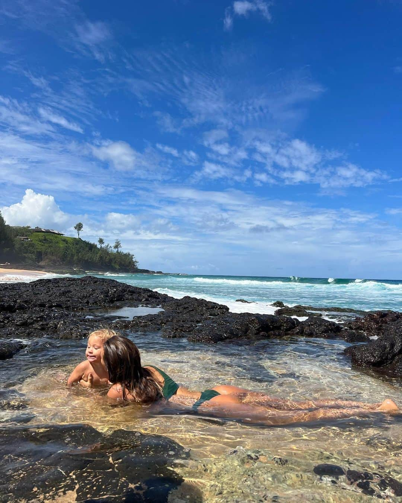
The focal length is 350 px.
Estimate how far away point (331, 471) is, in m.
3.01
